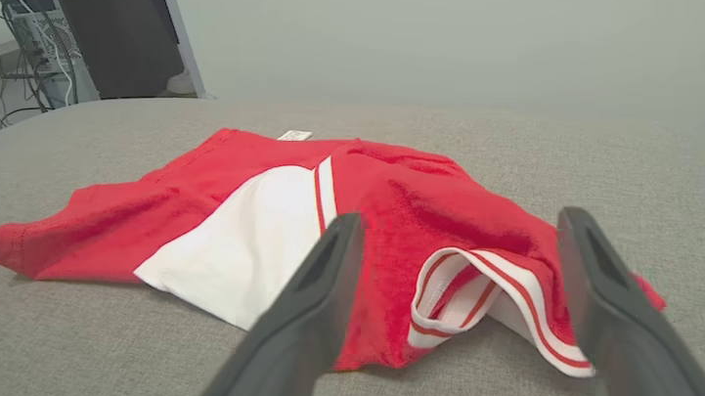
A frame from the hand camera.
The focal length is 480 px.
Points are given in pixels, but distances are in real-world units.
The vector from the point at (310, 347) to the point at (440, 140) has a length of 378 millimetres.
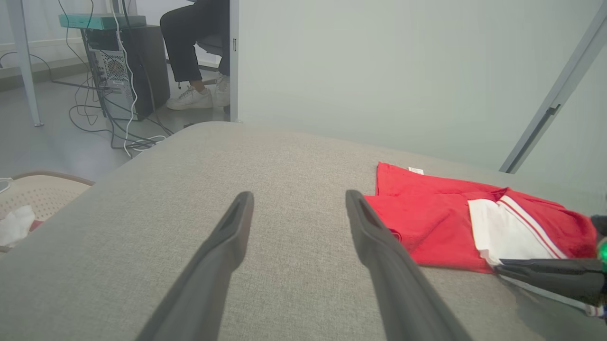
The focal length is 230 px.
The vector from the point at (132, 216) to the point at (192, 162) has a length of 125 millimetres.
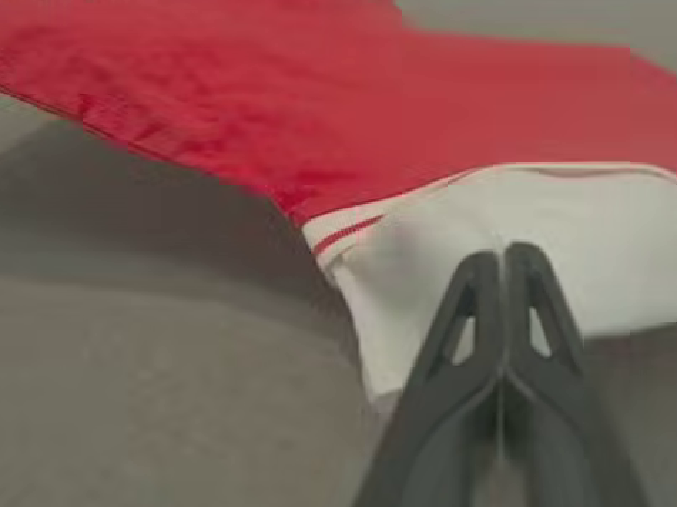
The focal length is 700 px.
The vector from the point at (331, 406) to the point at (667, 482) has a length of 116 millimetres.
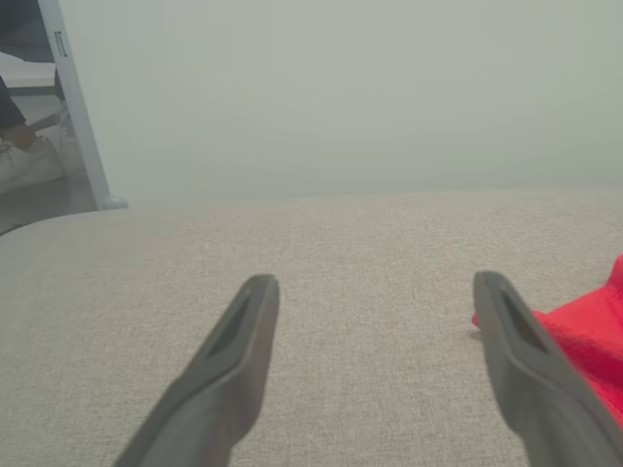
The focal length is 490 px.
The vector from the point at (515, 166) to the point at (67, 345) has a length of 748 millimetres.
